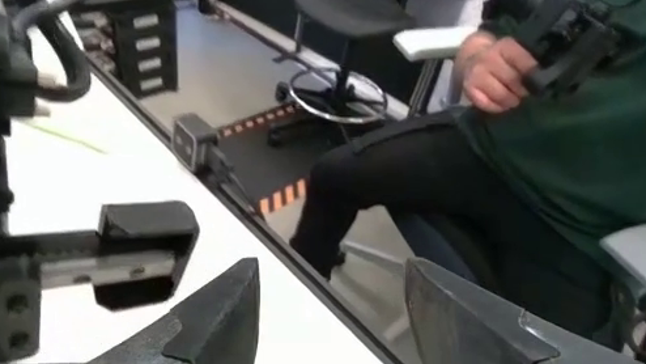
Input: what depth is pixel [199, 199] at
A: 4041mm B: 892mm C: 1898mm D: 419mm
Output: D
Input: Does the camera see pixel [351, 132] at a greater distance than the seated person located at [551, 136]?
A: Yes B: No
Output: A
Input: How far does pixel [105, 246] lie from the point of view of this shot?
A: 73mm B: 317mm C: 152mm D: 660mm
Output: C
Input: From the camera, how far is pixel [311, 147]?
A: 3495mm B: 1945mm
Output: B
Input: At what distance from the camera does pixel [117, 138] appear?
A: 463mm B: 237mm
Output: A
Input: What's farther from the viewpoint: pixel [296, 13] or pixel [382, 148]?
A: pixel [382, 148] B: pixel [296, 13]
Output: B
